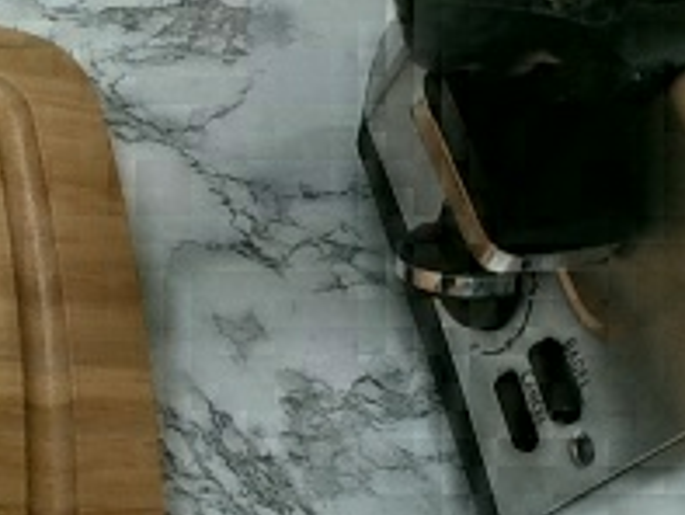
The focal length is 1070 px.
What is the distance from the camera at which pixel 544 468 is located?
8.24 inches

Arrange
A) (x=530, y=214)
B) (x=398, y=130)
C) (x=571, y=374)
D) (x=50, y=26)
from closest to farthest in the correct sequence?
(x=530, y=214) < (x=571, y=374) < (x=398, y=130) < (x=50, y=26)

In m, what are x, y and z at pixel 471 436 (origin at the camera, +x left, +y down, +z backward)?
(-0.031, 0.044, -0.261)

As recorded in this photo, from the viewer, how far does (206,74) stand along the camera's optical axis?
0.294 meters

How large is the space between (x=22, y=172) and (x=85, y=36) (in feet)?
0.209

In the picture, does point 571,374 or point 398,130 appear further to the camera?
point 398,130

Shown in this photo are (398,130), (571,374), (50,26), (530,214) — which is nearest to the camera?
(530,214)

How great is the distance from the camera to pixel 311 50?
311 millimetres

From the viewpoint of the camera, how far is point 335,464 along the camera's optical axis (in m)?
0.248

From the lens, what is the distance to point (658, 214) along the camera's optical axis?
0.580 ft

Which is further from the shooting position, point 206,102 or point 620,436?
point 206,102

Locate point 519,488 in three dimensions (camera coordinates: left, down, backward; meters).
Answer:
(-0.036, 0.047, -0.216)

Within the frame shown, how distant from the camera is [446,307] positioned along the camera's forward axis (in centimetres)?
22.7

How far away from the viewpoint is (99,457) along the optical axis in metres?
0.210

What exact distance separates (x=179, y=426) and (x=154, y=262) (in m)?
0.042

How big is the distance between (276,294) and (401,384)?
0.126ft

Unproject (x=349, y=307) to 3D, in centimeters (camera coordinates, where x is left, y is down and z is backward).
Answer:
(-0.2, 1.3, -27.1)

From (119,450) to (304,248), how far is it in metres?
0.083

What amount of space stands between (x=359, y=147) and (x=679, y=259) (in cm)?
12.0

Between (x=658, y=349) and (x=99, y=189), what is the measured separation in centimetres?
12.7

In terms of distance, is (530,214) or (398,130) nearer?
(530,214)

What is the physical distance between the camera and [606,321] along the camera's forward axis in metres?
0.191

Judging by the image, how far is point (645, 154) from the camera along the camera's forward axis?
0.178 m
